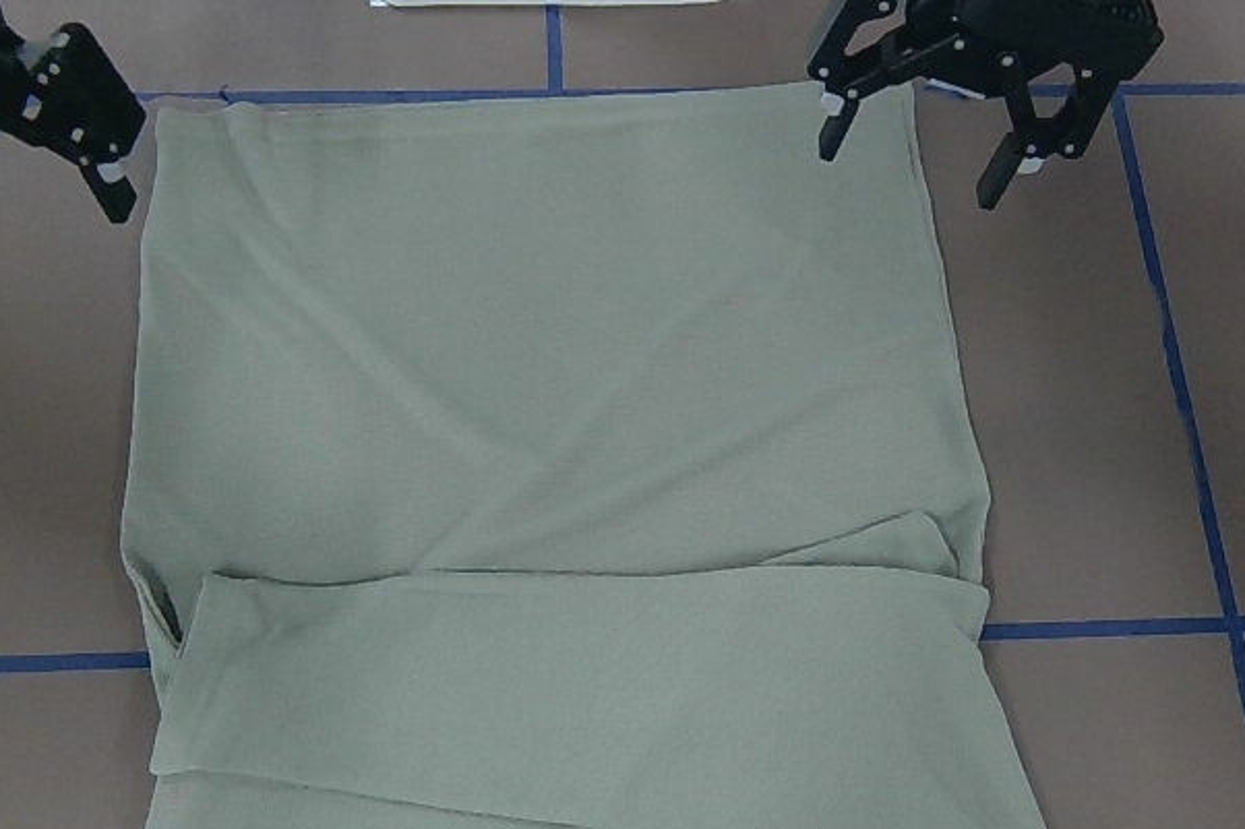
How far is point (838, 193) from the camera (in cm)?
96.9
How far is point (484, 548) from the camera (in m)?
0.842
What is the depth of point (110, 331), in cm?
90.5
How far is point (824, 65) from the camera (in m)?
0.706
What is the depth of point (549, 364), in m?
0.908
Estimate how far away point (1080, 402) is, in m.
0.918
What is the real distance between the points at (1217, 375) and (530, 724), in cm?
49.5
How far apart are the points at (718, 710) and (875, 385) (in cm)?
23.8
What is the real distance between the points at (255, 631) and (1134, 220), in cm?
63.4
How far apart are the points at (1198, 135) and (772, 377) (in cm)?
37.3
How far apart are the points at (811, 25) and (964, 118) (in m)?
0.130
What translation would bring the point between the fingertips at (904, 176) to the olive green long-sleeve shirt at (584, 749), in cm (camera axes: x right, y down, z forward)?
-17.3, 31.4, 3.6
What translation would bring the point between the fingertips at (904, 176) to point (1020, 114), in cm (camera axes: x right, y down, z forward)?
4.9, -2.1, -5.2
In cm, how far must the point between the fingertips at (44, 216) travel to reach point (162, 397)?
17.3
